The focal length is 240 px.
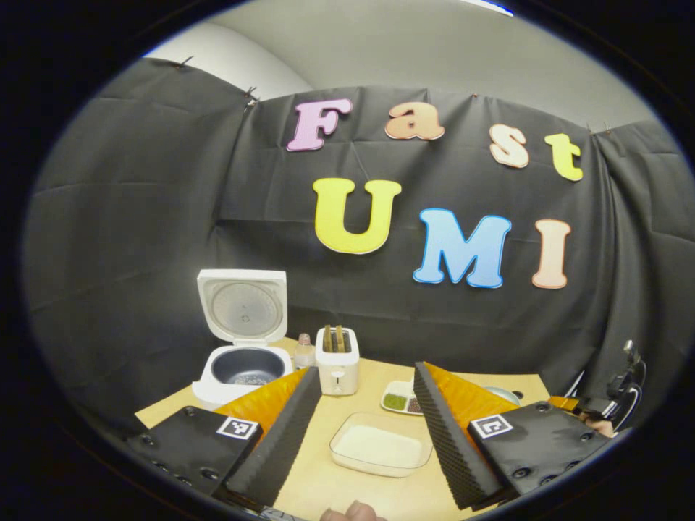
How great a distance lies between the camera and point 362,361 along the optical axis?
33.97 inches

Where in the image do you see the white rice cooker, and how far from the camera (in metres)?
(242, 362), 0.615 metres

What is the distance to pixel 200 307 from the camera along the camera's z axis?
96.2 centimetres

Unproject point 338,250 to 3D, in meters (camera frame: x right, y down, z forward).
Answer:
(-0.037, -0.048, 0.926)

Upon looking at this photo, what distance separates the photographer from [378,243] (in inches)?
34.79

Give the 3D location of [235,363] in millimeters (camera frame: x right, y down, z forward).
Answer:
(-359, 361, 597)

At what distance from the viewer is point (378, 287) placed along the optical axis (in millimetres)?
917

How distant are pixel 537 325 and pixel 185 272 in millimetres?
1588

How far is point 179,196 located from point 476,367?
5.254 ft

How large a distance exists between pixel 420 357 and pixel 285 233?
2.836ft

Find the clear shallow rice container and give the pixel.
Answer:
(381, 449)

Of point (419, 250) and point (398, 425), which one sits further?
point (419, 250)

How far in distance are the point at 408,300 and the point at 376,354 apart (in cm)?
34.2

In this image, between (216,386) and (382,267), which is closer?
(216,386)

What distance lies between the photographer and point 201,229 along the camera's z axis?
968 mm

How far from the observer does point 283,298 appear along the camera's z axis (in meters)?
0.63

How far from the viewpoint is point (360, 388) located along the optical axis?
0.68 m

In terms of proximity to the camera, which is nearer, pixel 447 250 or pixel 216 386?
pixel 216 386

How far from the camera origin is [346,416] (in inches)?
20.86
